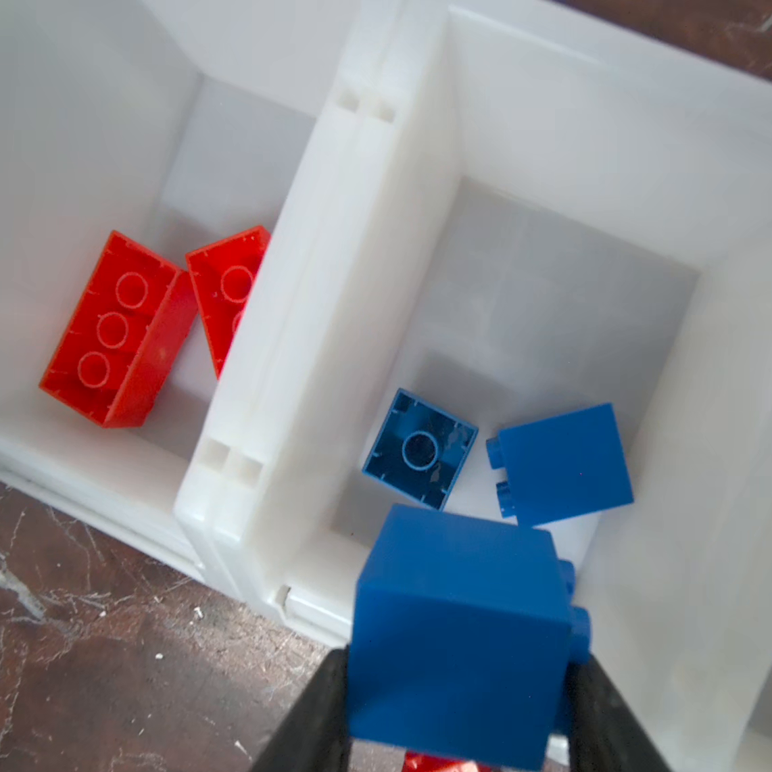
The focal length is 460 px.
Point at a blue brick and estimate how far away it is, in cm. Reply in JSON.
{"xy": [560, 457], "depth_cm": 14.9}
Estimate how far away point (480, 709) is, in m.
0.082
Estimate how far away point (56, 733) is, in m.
0.202
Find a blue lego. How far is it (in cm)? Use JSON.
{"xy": [470, 629], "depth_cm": 8.1}
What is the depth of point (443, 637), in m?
0.081
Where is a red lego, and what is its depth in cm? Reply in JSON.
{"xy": [132, 319], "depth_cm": 17.6}
